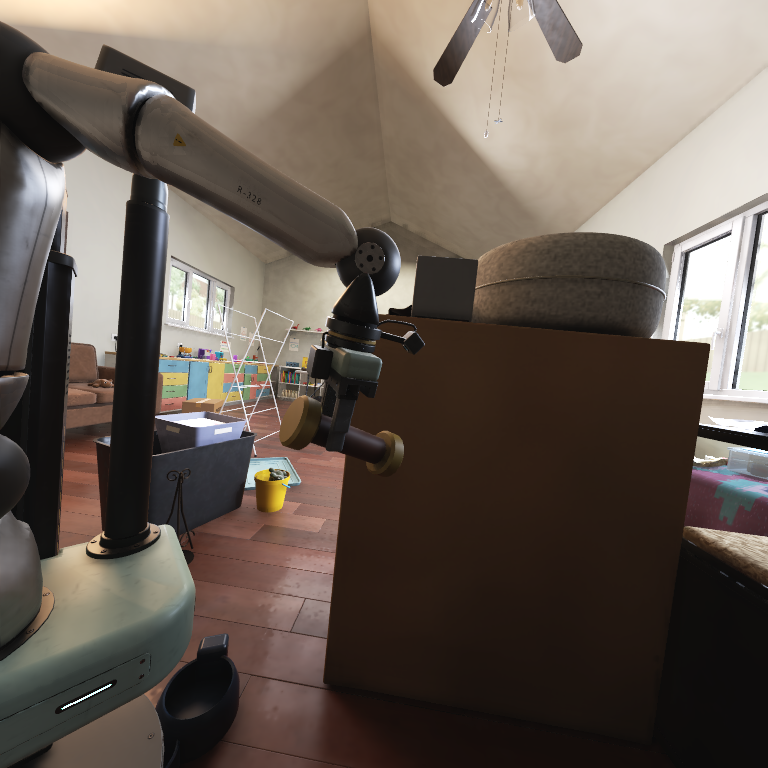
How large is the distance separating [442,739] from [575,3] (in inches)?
154.92

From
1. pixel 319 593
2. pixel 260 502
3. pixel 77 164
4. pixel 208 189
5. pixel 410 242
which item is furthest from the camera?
pixel 410 242

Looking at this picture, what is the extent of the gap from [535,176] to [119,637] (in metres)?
4.730

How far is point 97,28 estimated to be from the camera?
234.3cm

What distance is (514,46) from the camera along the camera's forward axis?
2426 mm

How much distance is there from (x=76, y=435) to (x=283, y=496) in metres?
2.382

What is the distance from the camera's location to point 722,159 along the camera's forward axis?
209.0cm

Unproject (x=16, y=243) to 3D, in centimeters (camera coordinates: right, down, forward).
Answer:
(-34.4, -13.1, 27.2)

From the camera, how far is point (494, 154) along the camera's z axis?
3.505 meters

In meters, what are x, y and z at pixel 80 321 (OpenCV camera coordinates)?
(-3.247, -0.669, 3.108)

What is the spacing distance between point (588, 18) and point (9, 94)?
11.348 feet

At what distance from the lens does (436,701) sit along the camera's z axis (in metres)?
0.760

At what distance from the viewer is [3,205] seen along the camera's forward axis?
0.259 m

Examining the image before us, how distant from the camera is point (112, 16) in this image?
90.65 inches

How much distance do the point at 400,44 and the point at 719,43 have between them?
8.248 feet

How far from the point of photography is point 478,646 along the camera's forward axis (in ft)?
2.442

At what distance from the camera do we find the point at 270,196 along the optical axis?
293 millimetres

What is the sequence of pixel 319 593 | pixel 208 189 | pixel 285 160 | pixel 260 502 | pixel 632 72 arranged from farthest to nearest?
1. pixel 285 160
2. pixel 632 72
3. pixel 260 502
4. pixel 319 593
5. pixel 208 189

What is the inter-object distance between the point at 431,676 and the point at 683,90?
3888 mm

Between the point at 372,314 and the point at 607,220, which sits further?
the point at 607,220

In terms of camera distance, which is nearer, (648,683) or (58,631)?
(58,631)

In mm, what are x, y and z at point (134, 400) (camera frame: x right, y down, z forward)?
(-376, 25, 438)

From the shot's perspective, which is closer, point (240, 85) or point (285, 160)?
point (240, 85)
